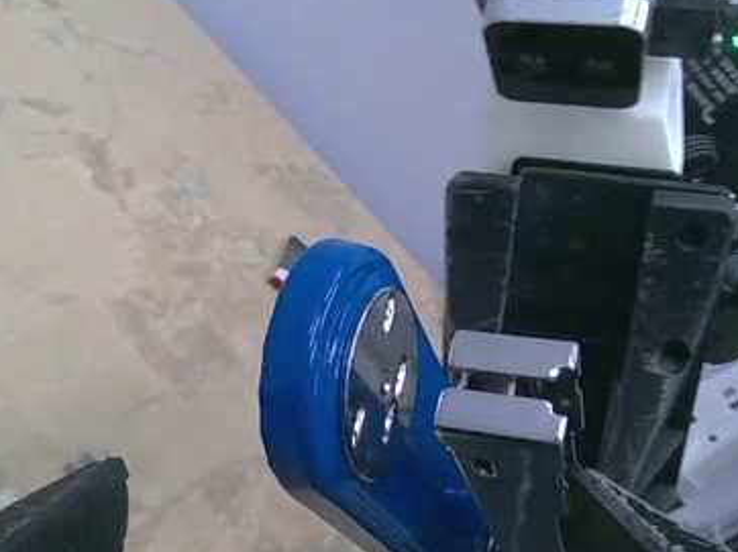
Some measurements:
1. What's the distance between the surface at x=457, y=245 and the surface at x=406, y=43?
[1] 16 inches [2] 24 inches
[2]
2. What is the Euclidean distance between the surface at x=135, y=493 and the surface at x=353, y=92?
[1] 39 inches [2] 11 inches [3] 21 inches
[3]
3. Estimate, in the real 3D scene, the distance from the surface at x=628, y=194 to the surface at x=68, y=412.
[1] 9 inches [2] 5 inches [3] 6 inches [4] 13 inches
[4]
